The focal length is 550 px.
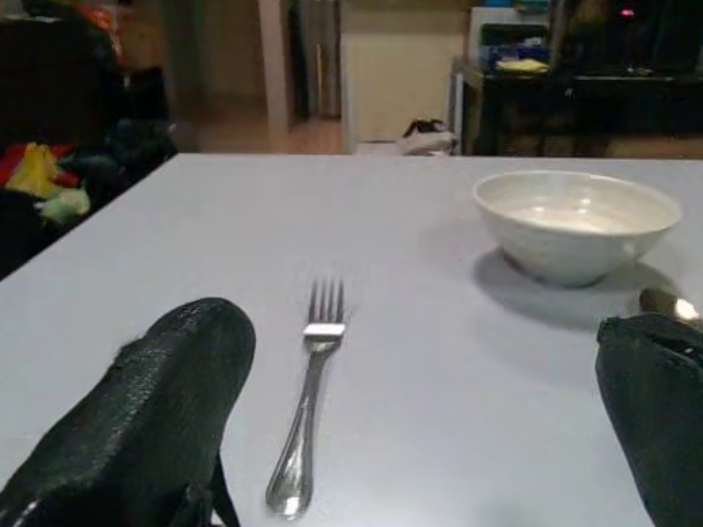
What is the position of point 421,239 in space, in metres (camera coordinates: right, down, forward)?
(0.063, -0.021, 0.491)

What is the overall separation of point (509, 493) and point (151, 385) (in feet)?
0.709

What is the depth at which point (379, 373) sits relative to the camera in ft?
1.054

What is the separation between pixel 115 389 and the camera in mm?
69

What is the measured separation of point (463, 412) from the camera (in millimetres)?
289

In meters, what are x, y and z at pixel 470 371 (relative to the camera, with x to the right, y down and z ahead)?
(0.071, 0.064, 0.320)

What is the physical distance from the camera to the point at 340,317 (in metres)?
0.376

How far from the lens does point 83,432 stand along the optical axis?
0.204 feet

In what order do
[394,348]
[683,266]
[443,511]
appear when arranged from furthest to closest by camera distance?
[683,266] > [394,348] > [443,511]

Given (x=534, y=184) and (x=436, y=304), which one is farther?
(x=534, y=184)

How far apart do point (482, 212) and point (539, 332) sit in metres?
0.108

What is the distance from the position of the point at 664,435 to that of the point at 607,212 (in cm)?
42.5

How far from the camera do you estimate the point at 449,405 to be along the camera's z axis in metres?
0.294

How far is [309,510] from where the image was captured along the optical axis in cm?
23.7

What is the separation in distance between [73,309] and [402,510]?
0.287m

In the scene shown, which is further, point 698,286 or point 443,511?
point 698,286

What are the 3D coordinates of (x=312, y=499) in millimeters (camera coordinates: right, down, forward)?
(-17, 105, 242)

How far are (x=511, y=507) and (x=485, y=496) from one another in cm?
1.2

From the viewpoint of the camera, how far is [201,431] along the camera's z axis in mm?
78

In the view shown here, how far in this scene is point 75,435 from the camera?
2.44 inches

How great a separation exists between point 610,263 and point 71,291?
403 mm

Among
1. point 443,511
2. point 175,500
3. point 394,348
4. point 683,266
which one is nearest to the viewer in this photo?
point 175,500

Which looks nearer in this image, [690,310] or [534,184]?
[690,310]
